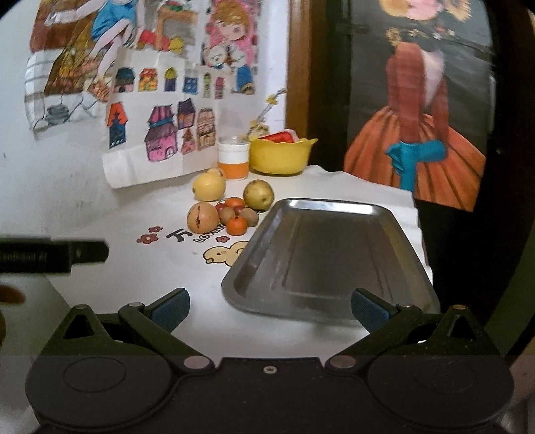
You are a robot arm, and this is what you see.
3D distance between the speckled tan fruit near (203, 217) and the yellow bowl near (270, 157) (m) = 0.35
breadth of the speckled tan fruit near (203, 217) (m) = 0.04
